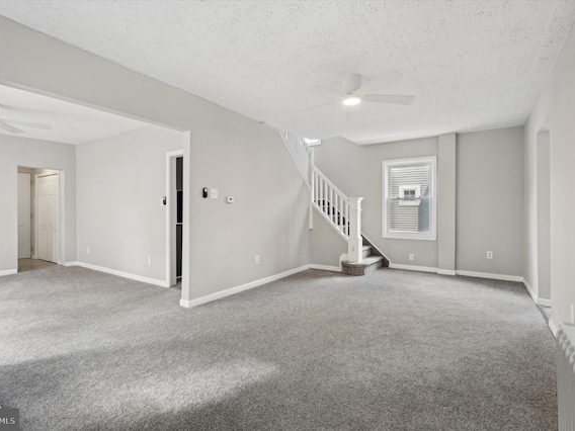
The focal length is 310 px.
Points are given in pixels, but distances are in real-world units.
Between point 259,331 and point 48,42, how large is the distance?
10.3 feet

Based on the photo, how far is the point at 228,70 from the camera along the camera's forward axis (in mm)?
3157

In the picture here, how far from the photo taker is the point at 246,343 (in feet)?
9.04

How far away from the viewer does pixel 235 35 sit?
2.55m

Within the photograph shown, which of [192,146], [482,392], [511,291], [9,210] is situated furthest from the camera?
[9,210]

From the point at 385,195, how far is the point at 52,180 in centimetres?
743

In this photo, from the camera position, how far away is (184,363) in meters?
2.37

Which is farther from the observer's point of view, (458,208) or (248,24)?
(458,208)

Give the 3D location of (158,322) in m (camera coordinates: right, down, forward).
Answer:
(-1.38, 1.14, 3.23)

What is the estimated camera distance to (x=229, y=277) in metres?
4.35

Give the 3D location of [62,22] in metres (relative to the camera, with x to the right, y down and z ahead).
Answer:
(-1.74, -1.49, 2.31)

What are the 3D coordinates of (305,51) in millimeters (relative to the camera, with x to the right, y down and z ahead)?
(156, -1487, 2806)

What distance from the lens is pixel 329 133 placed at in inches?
229

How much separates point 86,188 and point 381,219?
20.4ft

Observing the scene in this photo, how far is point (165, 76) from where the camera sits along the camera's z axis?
3.26m

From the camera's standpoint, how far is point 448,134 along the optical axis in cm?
586

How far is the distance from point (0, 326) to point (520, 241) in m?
7.31

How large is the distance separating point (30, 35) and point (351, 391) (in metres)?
3.58

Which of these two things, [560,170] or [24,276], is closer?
[560,170]

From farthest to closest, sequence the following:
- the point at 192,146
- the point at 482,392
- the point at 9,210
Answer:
the point at 9,210, the point at 192,146, the point at 482,392

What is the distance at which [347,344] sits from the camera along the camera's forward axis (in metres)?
2.77

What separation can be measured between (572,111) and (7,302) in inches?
246

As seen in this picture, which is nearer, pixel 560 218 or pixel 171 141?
pixel 560 218
